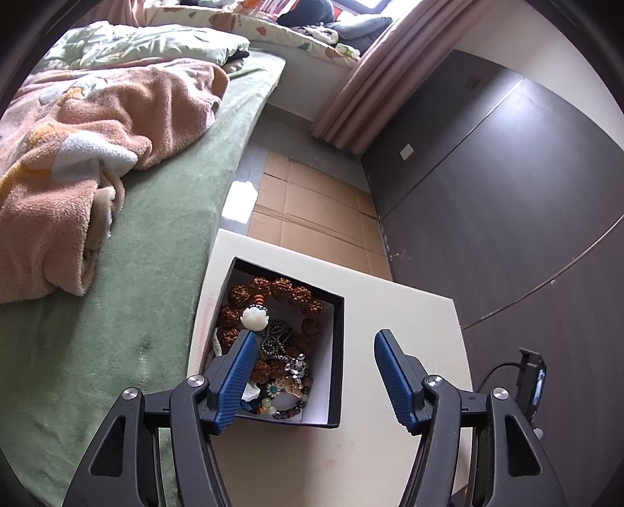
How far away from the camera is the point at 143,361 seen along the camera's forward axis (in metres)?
0.152

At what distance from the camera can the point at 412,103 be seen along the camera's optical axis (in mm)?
1201

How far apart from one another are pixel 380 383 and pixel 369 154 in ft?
5.466

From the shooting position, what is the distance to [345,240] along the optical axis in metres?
1.083

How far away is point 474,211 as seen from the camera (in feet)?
2.472

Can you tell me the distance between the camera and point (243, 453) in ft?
0.499

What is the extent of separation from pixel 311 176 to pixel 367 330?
1.106 m

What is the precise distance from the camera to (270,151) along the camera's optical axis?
1178 mm

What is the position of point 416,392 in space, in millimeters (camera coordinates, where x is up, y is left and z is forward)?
(-42, -36, 70)

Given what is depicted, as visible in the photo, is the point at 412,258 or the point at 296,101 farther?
the point at 296,101

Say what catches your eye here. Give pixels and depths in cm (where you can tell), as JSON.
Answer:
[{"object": "green sheet", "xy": [135, 291], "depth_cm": 17.4}, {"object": "white flower bead", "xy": [253, 316], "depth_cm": 16.1}, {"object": "cream table", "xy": [409, 312], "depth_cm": 34.5}, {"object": "pink blanket", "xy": [78, 156]}, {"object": "black box", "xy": [337, 351], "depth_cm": 19.0}, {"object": "dark grey wall", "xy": [507, 195], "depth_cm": 62.2}]

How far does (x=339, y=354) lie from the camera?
186 mm

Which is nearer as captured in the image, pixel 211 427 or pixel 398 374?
pixel 211 427

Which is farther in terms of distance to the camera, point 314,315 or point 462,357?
point 462,357

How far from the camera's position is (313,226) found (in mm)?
1027

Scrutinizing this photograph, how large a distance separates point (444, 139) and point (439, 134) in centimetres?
6.4

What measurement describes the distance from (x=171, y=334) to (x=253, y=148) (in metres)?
1.193

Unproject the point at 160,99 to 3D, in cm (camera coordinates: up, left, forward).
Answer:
(24.4, 21.7, 22.1)
